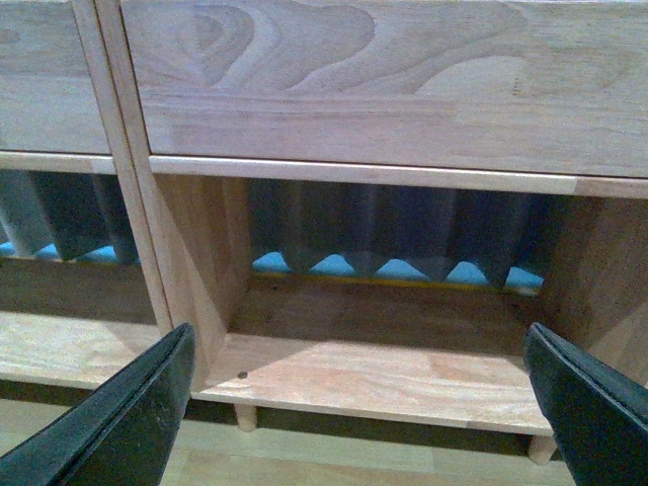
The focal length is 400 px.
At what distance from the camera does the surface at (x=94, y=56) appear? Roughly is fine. 34 cm
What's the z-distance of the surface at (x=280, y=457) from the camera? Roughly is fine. 66 cm
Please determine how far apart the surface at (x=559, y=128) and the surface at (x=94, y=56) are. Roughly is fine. 39 cm
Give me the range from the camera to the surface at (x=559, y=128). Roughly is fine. 33 cm
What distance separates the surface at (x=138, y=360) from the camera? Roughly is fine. 8 cm
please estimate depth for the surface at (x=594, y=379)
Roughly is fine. 8 cm
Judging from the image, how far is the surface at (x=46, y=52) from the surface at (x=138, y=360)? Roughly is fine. 38 cm
